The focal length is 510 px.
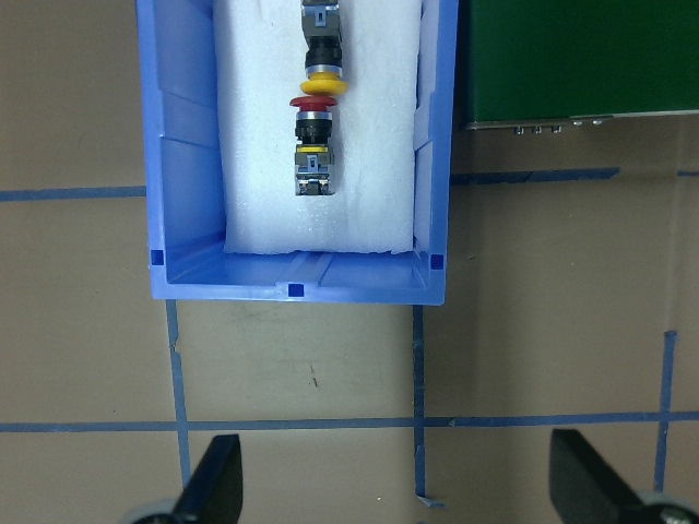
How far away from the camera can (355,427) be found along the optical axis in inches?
19.97

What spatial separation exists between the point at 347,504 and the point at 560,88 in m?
0.436

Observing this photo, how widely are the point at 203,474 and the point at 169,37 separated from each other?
0.317 metres

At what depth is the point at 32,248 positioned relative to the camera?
489 mm

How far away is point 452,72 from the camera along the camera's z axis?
318 millimetres

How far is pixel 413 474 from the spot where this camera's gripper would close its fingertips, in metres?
0.389

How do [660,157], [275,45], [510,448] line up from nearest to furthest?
[275,45]
[660,157]
[510,448]

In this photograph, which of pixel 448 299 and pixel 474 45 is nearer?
pixel 474 45

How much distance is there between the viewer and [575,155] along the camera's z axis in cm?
45.4

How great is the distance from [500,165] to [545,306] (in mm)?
140

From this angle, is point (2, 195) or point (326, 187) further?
point (2, 195)

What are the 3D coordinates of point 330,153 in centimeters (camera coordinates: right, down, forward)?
(-1.8, -8.9, 40.7)

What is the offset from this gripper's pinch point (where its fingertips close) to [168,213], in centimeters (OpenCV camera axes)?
(-14.1, -9.3, 19.4)

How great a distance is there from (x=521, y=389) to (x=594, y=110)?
0.264m

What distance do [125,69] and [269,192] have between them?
17.6 cm

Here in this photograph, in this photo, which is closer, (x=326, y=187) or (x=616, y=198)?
(x=326, y=187)

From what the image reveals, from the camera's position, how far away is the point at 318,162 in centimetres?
40.1

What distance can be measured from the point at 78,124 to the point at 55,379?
0.832ft

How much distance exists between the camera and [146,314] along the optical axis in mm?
496

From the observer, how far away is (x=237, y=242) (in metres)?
0.446

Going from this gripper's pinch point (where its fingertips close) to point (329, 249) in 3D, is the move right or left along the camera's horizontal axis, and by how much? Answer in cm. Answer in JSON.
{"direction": "left", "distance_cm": 3.3}

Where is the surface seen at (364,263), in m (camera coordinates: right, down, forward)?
(0.010, 0.000, 0.435)

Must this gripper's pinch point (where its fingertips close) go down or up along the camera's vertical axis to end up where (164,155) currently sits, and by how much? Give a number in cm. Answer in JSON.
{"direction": "up", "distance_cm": 13.1}

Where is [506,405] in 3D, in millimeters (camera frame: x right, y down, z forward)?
(151, 139, 497)

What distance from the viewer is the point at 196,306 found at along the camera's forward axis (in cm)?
49.3

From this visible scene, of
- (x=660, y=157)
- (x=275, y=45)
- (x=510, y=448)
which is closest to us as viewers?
(x=275, y=45)

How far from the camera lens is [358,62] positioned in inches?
16.61
